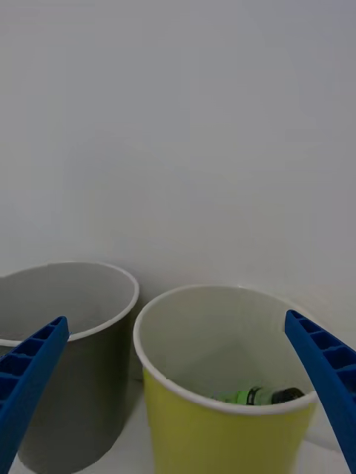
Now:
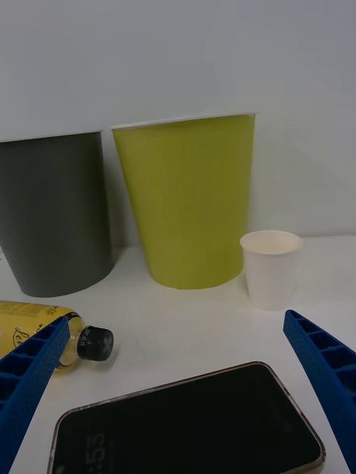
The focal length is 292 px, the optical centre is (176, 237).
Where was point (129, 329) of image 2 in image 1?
out of view
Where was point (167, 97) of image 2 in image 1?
[224, 262]
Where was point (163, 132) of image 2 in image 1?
[190, 407]
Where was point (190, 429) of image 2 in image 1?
out of view
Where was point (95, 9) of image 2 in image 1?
[160, 153]
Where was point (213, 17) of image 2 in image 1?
[302, 192]
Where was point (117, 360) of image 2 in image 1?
out of view
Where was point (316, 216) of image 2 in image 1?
out of view
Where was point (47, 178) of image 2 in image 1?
[51, 378]
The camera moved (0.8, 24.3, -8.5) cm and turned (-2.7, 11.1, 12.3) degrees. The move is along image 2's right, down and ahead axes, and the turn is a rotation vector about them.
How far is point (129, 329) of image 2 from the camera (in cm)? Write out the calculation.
In image 1: out of view, so can't triangulate
Estimated depth ≈ 35.1 cm
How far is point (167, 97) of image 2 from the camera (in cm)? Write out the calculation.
In image 1: (224, 262)
Lens distortion: small
With the camera's turn undone = (224, 262) rotated by (2.7, -11.1, -12.3) degrees = (170, 243)
Parallax in y = 243 − 97 = 146 px
Pixels from centre = 243 − 237 = 6 px
Depth = (focal length × move down − pixels from centre × move ahead) ÷ parallax = (292 × 24.3 − 6 × (-8.5)) ÷ 146 = (7095.6 − (-51)) ÷ 146 = 7146.6 ÷ 146 = 48.9 cm
